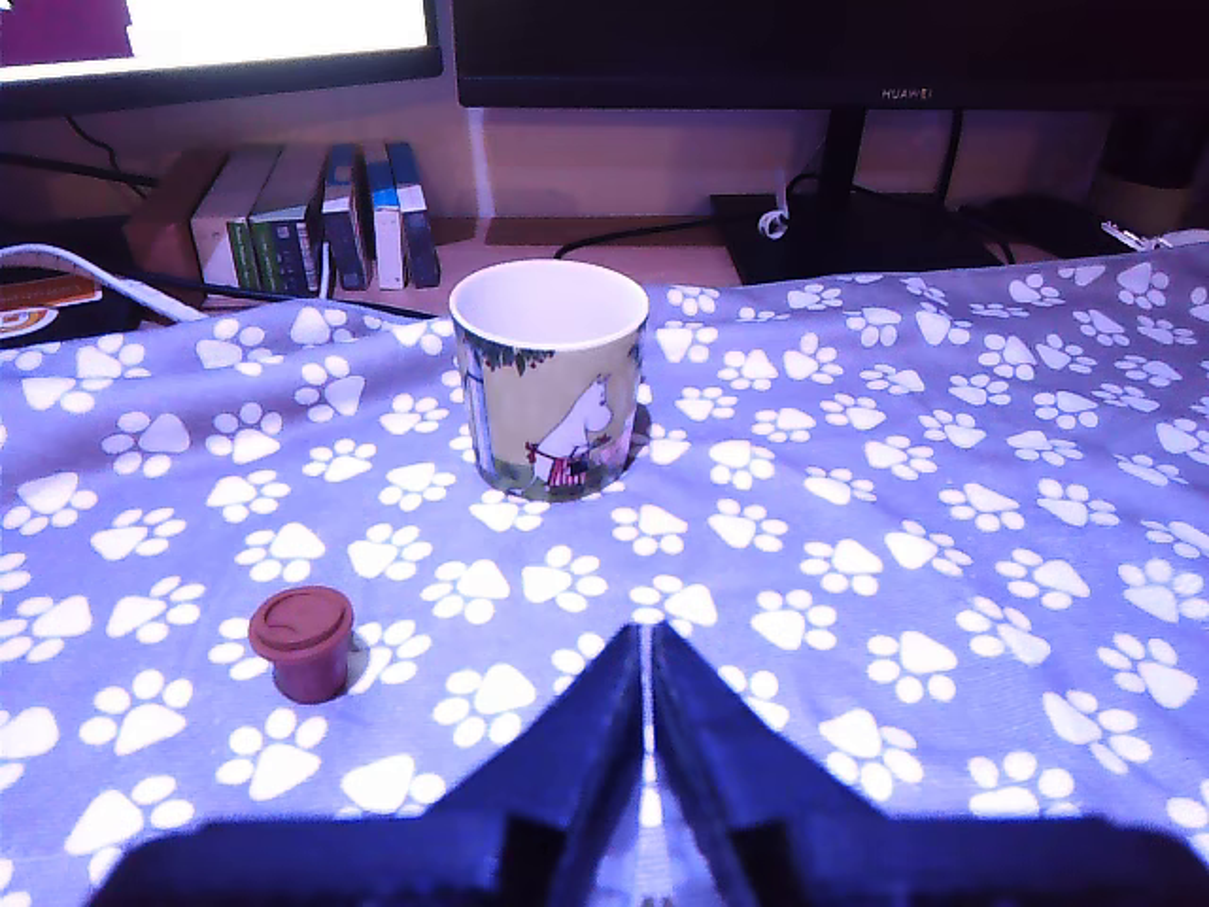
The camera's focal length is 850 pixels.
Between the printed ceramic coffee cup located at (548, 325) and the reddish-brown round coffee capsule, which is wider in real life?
printed ceramic coffee cup
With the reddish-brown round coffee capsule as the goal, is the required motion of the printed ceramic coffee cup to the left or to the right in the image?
left
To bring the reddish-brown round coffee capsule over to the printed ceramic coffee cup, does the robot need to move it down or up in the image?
up
